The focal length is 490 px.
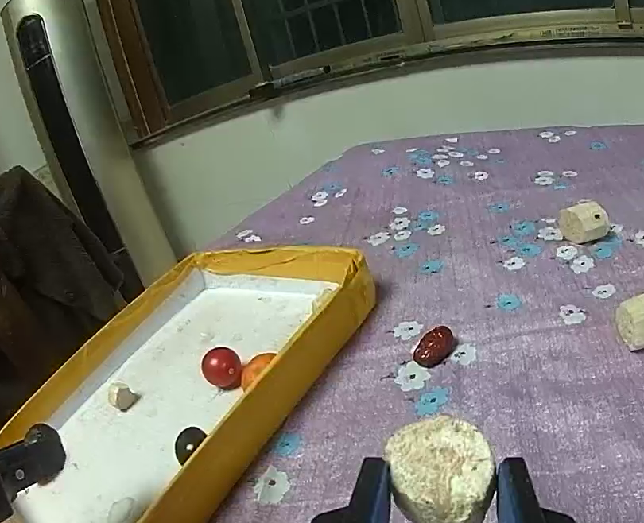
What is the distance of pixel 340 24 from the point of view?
1.606 metres

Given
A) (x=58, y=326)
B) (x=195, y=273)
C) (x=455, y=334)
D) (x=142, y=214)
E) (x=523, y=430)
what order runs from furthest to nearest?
(x=142, y=214)
(x=58, y=326)
(x=195, y=273)
(x=455, y=334)
(x=523, y=430)

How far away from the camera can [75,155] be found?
5.550 feet

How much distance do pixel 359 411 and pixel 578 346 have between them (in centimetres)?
13.6

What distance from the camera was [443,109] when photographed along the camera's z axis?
1.349 m

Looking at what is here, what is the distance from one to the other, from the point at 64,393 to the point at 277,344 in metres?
0.203

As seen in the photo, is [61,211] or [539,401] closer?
[539,401]

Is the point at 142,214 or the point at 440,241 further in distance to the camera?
the point at 142,214

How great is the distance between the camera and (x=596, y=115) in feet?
3.667

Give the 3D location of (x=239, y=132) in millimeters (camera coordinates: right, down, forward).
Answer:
(-318, -481, 1768)

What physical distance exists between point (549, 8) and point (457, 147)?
34.41 inches

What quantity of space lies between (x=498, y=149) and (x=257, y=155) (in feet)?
4.148

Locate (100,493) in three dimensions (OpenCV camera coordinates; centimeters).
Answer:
(-15.9, 14.4, 28.2)

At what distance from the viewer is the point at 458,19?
1.329 m

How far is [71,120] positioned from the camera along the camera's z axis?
164.5 centimetres

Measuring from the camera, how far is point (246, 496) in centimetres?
24.3

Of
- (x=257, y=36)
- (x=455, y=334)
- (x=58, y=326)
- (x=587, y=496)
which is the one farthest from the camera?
(x=257, y=36)

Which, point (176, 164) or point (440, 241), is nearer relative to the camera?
point (440, 241)

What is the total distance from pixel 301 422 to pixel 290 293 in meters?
0.162

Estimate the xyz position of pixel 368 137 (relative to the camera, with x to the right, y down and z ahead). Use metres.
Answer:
(0.134, -0.394, 1.524)

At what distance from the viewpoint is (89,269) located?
3.565 ft

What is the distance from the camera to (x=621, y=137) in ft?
1.829

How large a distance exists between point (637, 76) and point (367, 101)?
785 millimetres
